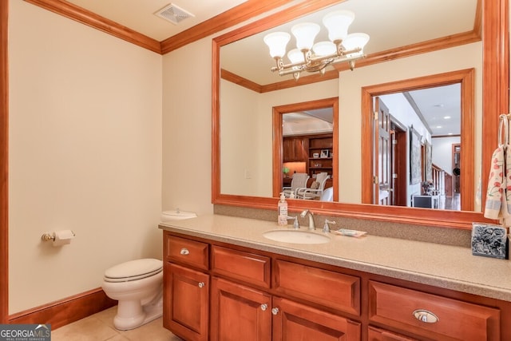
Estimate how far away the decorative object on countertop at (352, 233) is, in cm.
160.8
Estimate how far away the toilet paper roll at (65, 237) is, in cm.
210.5
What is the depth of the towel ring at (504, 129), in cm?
121.7
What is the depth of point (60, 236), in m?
2.08
